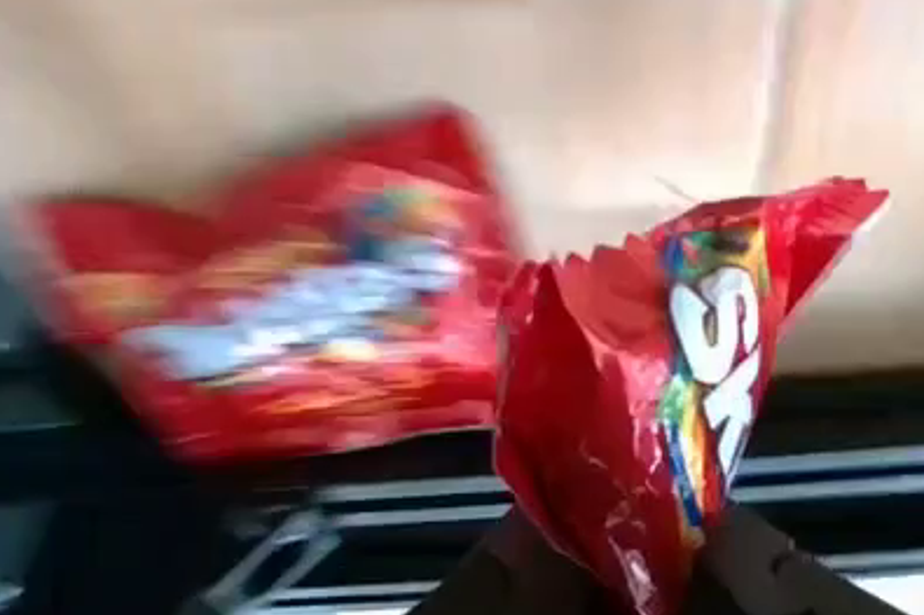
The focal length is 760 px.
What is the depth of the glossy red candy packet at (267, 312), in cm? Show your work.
Physical span ≈ 8.1 cm
Edges: (91, 354), (516, 253)
Apparent span = √((516 - 91)² + (354 - 253)²) = 437 px
Distance = focal length · physical span / apparent span = 760 · 8.1 / 437 = 14.1 cm
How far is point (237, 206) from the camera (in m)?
0.122
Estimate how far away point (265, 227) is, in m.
0.121
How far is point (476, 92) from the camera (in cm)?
11.0
